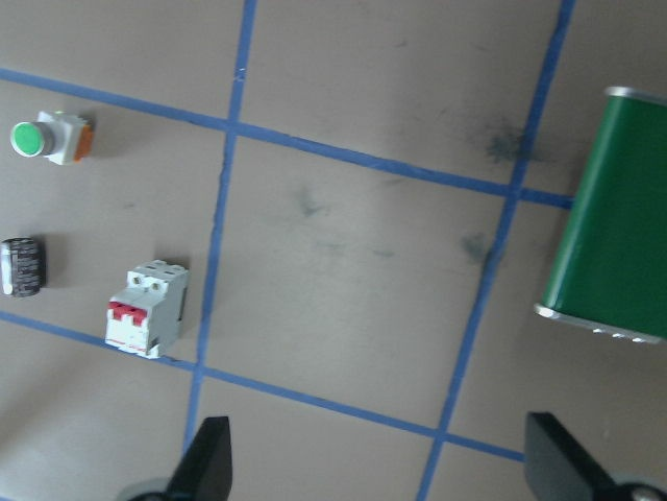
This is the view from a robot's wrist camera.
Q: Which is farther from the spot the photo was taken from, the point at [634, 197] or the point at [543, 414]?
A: point at [634, 197]
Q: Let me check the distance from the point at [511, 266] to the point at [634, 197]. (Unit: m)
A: 0.113
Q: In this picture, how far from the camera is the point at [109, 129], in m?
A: 0.430
